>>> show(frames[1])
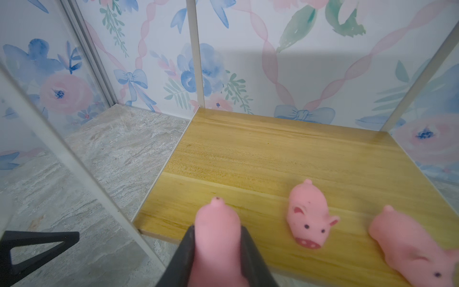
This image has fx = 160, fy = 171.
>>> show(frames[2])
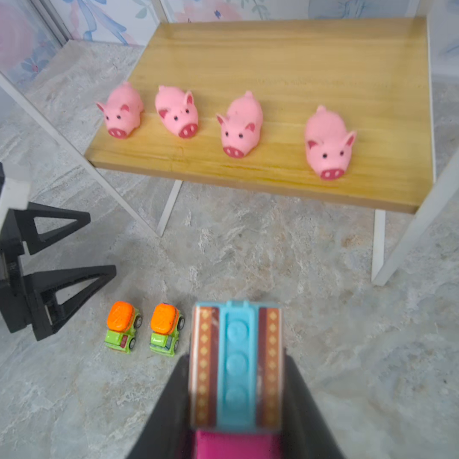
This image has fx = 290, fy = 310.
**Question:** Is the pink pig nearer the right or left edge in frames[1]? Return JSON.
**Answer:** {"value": "right"}

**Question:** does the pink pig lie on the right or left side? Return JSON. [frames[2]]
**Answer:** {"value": "right"}

